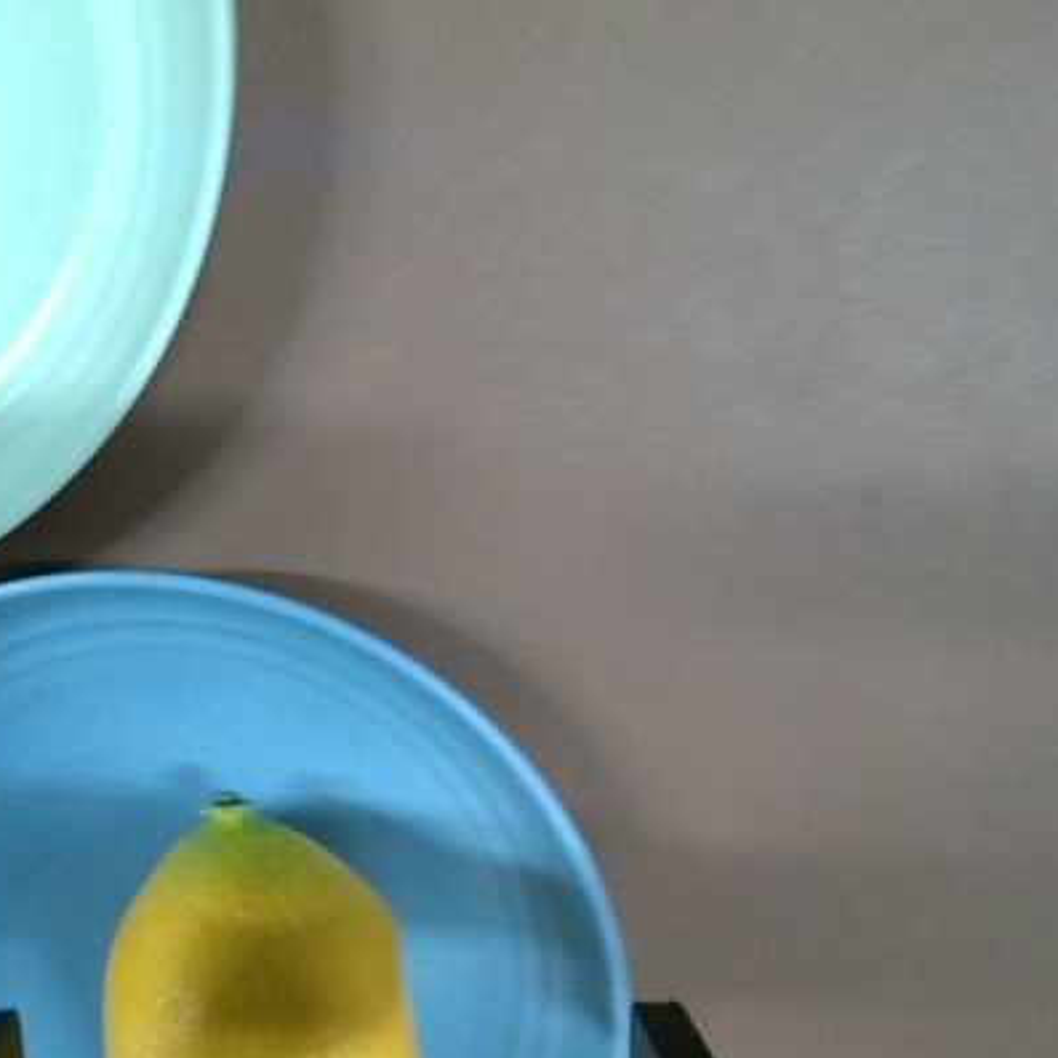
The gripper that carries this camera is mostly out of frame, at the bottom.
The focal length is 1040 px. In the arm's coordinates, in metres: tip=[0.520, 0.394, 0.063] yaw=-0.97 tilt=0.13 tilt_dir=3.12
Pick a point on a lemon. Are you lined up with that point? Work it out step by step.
Lemon: at (265, 1043)
Where the gripper would land: (343, 961)
Gap right in the picture ~ -0.011 m
Gap up in the picture ~ -0.008 m
Picture right, in the arm's axes = (cos(yaw), sin(yaw)) = (cos(-0.97), sin(-0.97)) = (0.565, -0.825)
Picture up, in the arm's axes = (-sin(yaw), cos(yaw)) = (0.825, 0.565)
Move = gap right * picture right + gap up * picture up = -0.011 * (0.565, -0.825) + (-0.008) * (0.825, 0.565) = (-0.013, 0.005) m
New position = tip + move = (0.520, 0.394) + (-0.013, 0.005) = (0.507, 0.399) m
Distance to move = sqrt((-0.013)**2 + 0.005**2) = 0.014 m
Lined up (within 0.02 m)? 0.014 < 0.02, so yes
